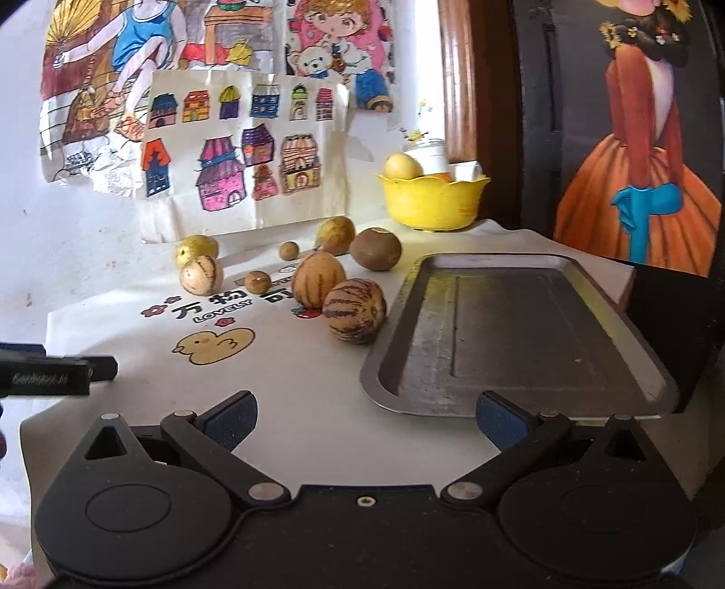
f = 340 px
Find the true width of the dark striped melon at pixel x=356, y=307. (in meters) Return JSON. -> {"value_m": 0.047}
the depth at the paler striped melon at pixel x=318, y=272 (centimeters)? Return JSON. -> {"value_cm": 29.8}
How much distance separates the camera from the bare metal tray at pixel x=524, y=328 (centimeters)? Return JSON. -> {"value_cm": 25.9}
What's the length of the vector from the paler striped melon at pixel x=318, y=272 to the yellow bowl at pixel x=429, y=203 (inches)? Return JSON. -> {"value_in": 12.3}
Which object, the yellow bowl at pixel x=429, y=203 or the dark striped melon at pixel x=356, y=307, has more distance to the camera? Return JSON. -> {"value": "yellow bowl"}
